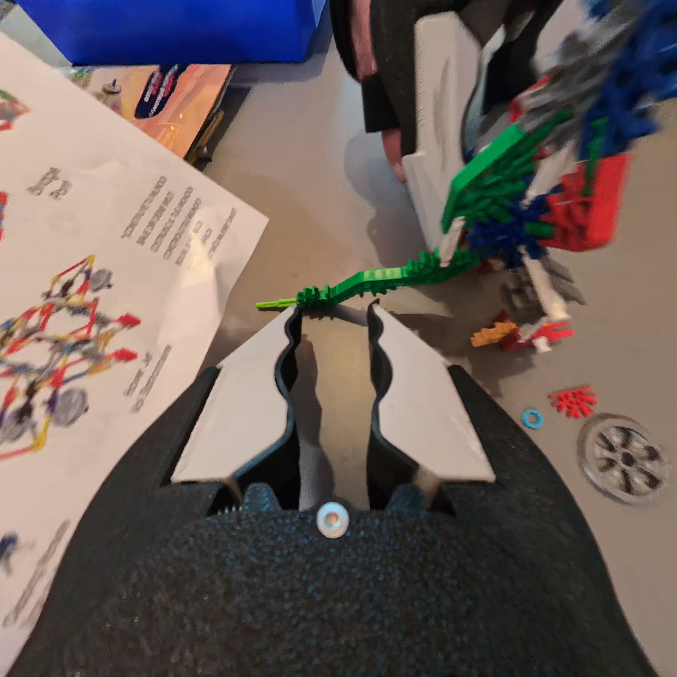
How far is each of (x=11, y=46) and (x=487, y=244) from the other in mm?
152

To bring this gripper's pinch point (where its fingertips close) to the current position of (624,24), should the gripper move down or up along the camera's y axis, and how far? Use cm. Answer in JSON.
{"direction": "up", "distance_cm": 4.7}

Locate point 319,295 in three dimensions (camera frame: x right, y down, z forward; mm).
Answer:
(-11, -26, 171)

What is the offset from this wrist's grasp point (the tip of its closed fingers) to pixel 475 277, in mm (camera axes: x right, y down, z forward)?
(89, -24, 33)

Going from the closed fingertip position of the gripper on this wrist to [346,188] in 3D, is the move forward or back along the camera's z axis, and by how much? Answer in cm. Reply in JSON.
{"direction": "forward", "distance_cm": 6.8}

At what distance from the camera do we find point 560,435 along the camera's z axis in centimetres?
15.0

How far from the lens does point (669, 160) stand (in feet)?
0.66

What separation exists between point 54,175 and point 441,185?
0.14 m

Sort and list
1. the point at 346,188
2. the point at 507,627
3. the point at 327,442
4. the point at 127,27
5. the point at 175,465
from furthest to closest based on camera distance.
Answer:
the point at 127,27 → the point at 346,188 → the point at 327,442 → the point at 175,465 → the point at 507,627

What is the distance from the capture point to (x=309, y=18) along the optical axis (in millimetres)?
247

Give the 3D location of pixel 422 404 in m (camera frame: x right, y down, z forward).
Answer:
(0.024, 0.019, 0.080)

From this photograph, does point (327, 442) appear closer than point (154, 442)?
No

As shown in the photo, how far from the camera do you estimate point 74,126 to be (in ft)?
0.26

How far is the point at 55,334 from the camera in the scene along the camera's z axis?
7.2cm

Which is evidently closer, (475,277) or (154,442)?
(154,442)

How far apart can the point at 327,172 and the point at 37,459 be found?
23.4 centimetres

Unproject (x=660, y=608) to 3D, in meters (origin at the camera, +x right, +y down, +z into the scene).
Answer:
(0.140, 0.117, 0.123)

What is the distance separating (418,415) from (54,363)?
0.310ft

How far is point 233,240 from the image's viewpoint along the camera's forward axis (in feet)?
0.34

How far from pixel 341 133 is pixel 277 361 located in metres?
0.23

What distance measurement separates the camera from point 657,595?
0.410ft

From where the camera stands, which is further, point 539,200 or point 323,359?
point 323,359

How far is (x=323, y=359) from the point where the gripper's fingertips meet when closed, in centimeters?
3.8

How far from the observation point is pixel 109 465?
0.07m

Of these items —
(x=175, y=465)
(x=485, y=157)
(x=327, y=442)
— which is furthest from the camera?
(x=327, y=442)

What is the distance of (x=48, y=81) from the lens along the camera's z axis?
7.8cm

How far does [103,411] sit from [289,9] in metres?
0.33
